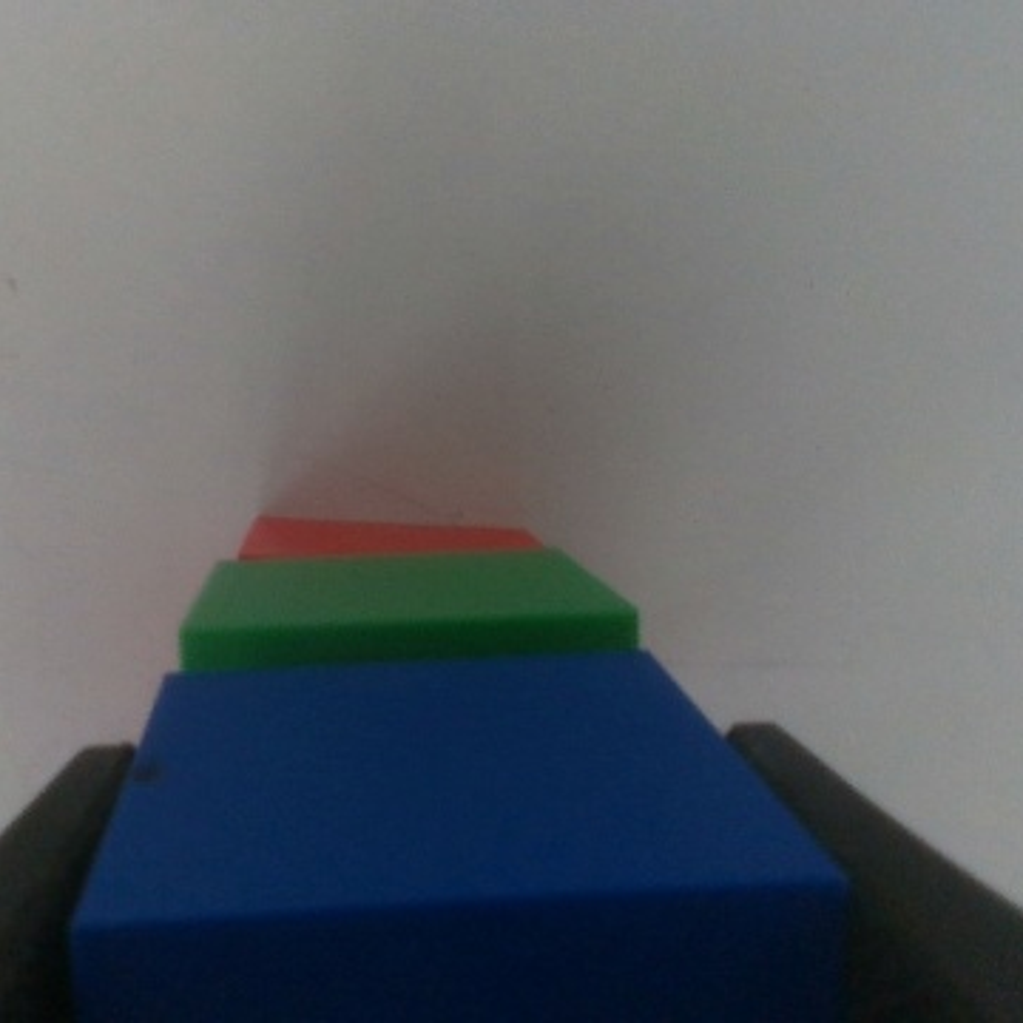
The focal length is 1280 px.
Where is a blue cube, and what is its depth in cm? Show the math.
Pixel: (427, 839)
Endpoints: (106, 836), (808, 836)
Span in the image = 808 - 106 = 702 px
Actual span: about 5.3 cm
Distance from the camera = focal length * actual span / span in the image = 1280 * 5.3 / 702 = 9.7 cm
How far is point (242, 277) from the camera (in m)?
0.22
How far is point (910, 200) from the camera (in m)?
0.23
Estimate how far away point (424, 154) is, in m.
0.22
